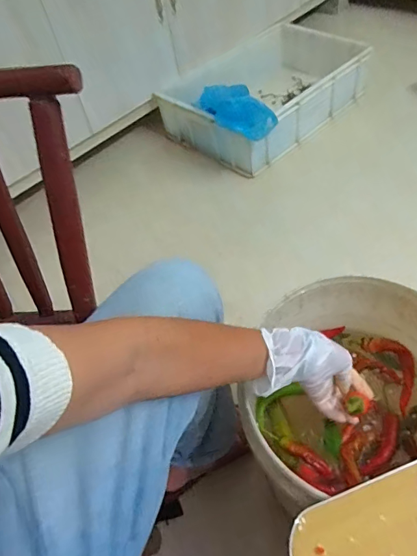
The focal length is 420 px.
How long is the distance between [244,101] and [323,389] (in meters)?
0.857

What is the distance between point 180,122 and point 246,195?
36.0 cm

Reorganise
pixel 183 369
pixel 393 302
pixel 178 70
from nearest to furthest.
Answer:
1. pixel 183 369
2. pixel 393 302
3. pixel 178 70

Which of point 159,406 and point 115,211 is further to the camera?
point 115,211

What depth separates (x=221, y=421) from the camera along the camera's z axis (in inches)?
26.44

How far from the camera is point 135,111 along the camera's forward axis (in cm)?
142.8

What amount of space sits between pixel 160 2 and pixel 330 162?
0.736 metres

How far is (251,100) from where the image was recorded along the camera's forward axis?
3.659ft

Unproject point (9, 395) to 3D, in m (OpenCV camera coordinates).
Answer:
(-0.112, 0.067, 0.251)

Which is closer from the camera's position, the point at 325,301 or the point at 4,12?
the point at 325,301

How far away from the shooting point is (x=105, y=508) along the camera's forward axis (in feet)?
1.317

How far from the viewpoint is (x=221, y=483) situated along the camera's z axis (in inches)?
30.91

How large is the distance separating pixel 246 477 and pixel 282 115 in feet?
3.329

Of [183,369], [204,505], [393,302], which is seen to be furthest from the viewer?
[204,505]

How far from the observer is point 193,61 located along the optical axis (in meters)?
1.456

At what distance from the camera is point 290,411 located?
637 millimetres

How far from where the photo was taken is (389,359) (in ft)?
2.161

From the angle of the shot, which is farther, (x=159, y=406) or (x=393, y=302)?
(x=393, y=302)

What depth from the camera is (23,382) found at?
0.849ft

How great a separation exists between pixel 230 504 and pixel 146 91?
1349 millimetres

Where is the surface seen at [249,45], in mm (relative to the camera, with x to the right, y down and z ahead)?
(151, -835, 1454)

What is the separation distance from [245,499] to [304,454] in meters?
0.247

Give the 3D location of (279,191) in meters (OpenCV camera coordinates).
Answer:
(0.216, -0.261, 1.222)
